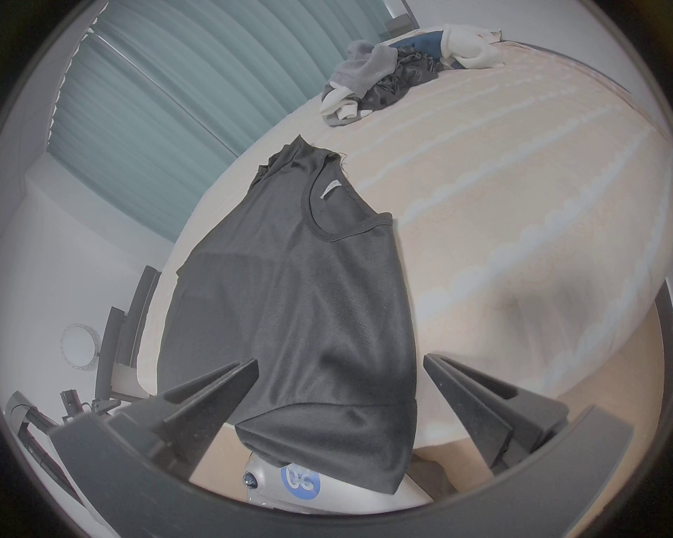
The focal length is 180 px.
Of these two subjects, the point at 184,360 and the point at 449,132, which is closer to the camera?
the point at 449,132

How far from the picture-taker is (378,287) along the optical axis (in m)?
0.130

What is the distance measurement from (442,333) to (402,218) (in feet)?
0.320

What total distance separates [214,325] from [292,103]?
1653 mm

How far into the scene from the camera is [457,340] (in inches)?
3.59

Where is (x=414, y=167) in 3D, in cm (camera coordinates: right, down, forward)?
(8.3, -10.7, 16.7)

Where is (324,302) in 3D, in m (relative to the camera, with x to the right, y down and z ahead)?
(-0.010, 0.027, 0.149)

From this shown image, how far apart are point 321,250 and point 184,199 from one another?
2331 mm

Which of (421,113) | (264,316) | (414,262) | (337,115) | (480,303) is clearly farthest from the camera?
(337,115)

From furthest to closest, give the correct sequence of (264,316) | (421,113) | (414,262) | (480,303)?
(421,113)
(264,316)
(414,262)
(480,303)

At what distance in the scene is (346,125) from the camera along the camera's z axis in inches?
12.29

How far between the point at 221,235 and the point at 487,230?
0.463 m

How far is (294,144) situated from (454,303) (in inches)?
15.54

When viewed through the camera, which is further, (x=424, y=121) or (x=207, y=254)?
(x=207, y=254)

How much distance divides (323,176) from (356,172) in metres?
0.058

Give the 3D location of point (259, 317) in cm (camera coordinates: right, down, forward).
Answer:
(-8.2, 5.1, 18.4)

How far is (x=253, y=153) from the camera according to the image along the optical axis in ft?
2.449

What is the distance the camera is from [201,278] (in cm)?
34.0

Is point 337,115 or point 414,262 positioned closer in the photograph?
point 414,262

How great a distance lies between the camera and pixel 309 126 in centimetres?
45.1

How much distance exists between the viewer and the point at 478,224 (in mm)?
110

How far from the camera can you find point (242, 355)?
17.3 cm

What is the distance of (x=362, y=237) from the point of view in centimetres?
15.8
